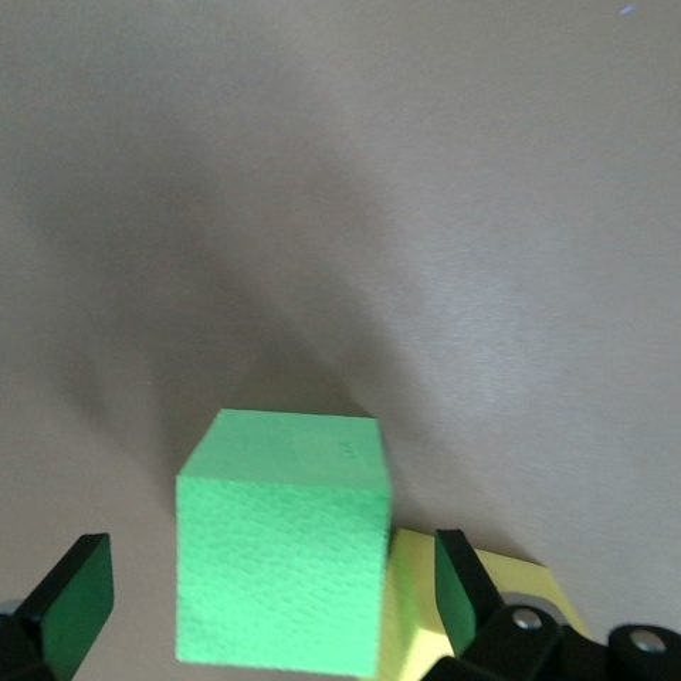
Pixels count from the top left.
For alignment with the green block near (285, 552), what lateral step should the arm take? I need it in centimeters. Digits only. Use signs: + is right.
0.4

